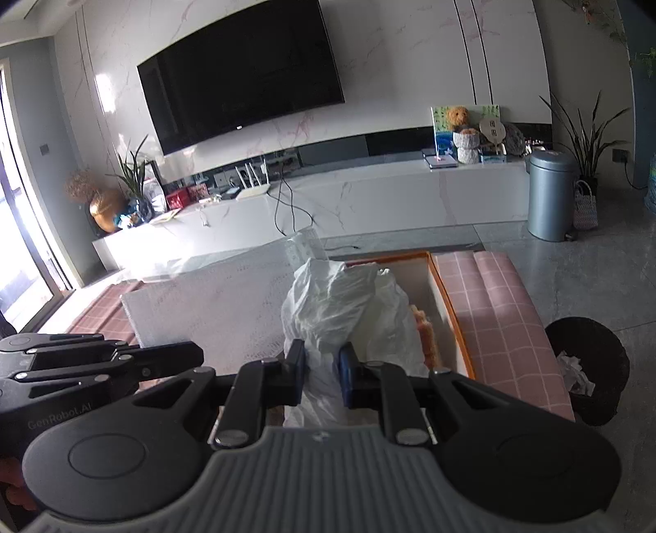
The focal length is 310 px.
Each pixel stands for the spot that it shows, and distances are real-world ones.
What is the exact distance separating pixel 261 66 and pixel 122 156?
133.2 cm

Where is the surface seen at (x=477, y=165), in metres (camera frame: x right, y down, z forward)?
(0.752, -0.545, 1.308)

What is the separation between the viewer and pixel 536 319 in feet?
1.231

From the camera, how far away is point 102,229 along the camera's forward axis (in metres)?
2.057

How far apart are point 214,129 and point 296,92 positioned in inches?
20.92

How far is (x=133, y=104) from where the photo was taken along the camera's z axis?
157.6 centimetres

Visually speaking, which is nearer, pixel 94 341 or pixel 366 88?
pixel 94 341

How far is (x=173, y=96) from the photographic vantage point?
1443mm

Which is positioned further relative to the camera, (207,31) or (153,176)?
(153,176)

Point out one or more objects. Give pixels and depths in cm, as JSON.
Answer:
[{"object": "crumpled white plastic bag", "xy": [340, 312], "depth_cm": 13.2}, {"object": "orange box", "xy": [451, 316], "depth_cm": 28.5}]

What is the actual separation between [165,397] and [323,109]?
1708 mm

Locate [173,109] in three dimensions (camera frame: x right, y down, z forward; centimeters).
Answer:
(-91.7, -100.7, 149.4)

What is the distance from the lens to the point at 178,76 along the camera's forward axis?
1366 mm

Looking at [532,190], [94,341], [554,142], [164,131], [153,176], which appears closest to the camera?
[94,341]

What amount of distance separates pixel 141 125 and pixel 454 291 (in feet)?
7.184

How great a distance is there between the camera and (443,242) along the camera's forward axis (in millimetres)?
1366

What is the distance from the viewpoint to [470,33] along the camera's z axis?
106.8 cm

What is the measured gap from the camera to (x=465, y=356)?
23.7cm
